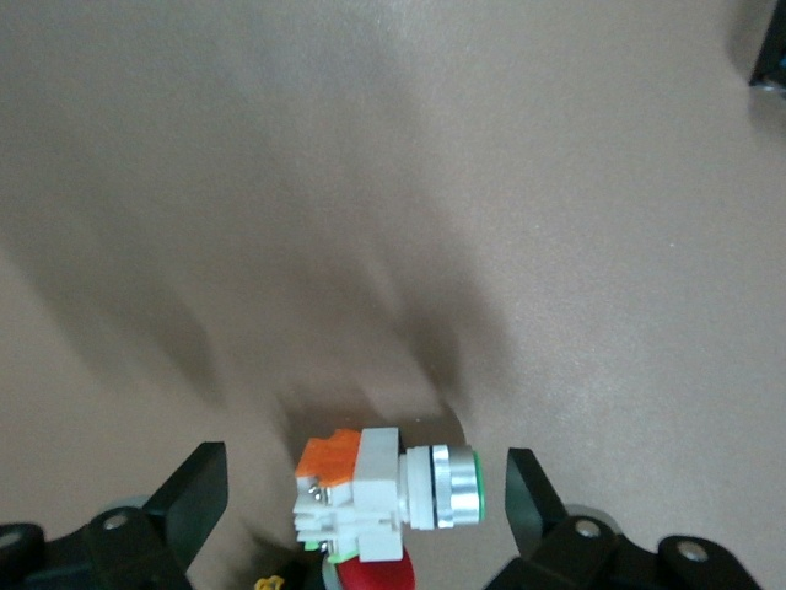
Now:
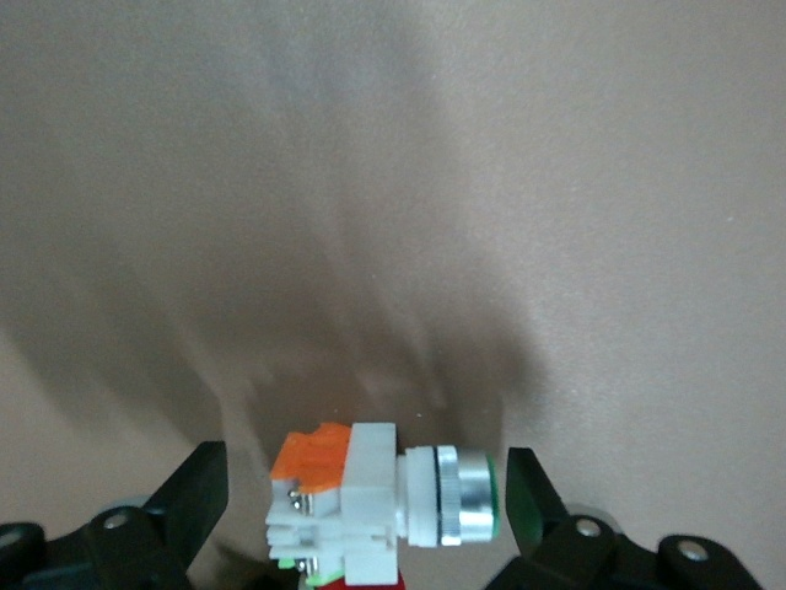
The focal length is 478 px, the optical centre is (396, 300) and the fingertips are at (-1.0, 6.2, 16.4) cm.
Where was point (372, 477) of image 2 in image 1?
[378, 473]
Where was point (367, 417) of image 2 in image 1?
[374, 423]
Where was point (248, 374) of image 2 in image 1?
[273, 390]
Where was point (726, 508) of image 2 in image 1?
[690, 492]
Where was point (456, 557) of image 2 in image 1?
[451, 537]
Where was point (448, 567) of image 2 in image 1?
[449, 548]
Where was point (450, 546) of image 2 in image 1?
[444, 528]
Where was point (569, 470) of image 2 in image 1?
[549, 462]
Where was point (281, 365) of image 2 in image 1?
[300, 382]
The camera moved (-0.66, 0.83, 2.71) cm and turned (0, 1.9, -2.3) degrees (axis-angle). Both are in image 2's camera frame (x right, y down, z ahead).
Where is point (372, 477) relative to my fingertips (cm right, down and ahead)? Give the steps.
Match in image 1: (378, 473)
Lens distortion: small
With the camera's turn undone = (378, 473) rotated by (0, -1.9, 2.3) degrees = (355, 472)
Shift in x = 355 - 372 = -17 px
Pixels from centre = 355 - 396 = -41 px
Depth = (focal length * move right - pixels from centre * move ahead) / shift = (478 * (-0.66) - (-41) * 2.71) / (-17) = (-315.48 - (-111.11)) / (-17) = -204.37 / (-17) = 12.0 cm
Right of the camera = (x - centre x) * depth / focal length = (372 - 396) * 12.0 / 478 = -0.6 cm
Down from the camera = (y - centre y) * depth / focal length = (477 - 300) * 12.0 / 478 = 4.4 cm
Offset = (right, down, depth) - fingertips = (-0.6, 4.4, 12.0) - (-1.0, 6.2, 16.4) = (0.4, -1.8, -4.4) cm
Would the fingertips close on that exact spot? no
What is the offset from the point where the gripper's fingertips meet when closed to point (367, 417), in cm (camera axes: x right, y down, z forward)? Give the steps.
Match in image 1: (374, 423)
Lens distortion: small
With the camera's turn undone = (374, 423) rotated by (0, -1.9, 2.3) degrees = (353, 422)
Shift in x = 353 - 367 = -14 px
Pixels from centre = 353 - 396 = -43 px
Depth = (focal length * move right - pixels from centre * move ahead) / shift = (478 * (-0.66) - (-43) * 2.71) / (-14) = (-315.48 - (-116.53)) / (-14) = -198.95 / (-14) = 14.2 cm
Right of the camera = (x - centre x) * depth / focal length = (367 - 396) * 14.2 / 478 = -0.9 cm
Down from the camera = (y - centre y) * depth / focal length = (417 - 300) * 14.2 / 478 = 3.5 cm
Offset = (right, down, depth) - fingertips = (-0.9, 3.5, 14.2) - (-1.0, 6.2, 16.4) = (0.1, -2.7, -2.2) cm
Would the fingertips close on that exact spot? no
